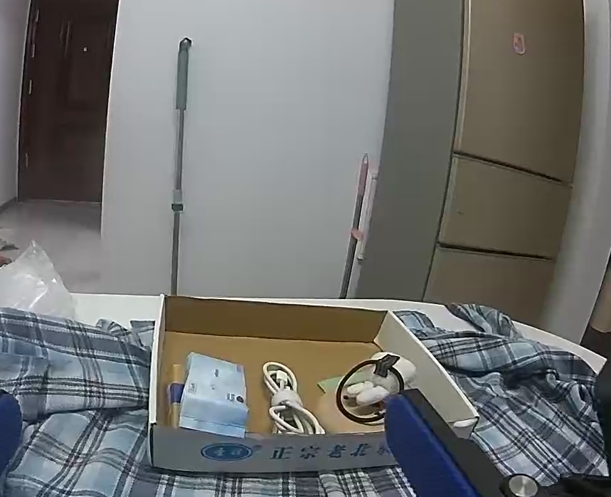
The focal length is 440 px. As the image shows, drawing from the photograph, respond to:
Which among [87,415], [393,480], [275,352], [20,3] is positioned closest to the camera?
[87,415]

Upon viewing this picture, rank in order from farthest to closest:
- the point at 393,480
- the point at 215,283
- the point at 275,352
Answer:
the point at 215,283 > the point at 275,352 > the point at 393,480

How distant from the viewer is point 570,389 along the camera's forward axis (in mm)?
370

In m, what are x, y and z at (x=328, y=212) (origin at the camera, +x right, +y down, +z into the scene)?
(0.083, -0.127, 1.561)

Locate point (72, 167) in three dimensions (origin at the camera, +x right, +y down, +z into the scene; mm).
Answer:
(-2084, -765, 3533)

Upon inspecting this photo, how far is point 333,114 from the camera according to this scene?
1467 millimetres

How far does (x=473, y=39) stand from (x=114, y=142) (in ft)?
3.68

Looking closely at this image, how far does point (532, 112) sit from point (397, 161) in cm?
49.2

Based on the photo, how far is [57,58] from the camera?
126.67 inches

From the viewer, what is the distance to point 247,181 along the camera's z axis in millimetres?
1447

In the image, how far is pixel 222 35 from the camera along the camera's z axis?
1291 millimetres

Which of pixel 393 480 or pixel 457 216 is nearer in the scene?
pixel 393 480

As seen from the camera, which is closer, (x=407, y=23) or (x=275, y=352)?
(x=275, y=352)

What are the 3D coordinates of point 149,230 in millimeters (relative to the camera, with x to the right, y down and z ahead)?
(-519, -63, 1393)

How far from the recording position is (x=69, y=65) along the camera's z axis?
10.716ft

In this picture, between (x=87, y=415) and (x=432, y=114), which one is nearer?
(x=87, y=415)

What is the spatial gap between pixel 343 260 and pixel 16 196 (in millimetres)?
3385

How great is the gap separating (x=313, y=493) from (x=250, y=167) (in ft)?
4.18

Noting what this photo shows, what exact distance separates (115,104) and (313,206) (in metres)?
0.76

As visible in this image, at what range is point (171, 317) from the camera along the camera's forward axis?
15.59 inches

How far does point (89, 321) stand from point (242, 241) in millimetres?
1093

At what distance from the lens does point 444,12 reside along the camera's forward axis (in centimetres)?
110.6

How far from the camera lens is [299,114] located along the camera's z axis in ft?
4.71
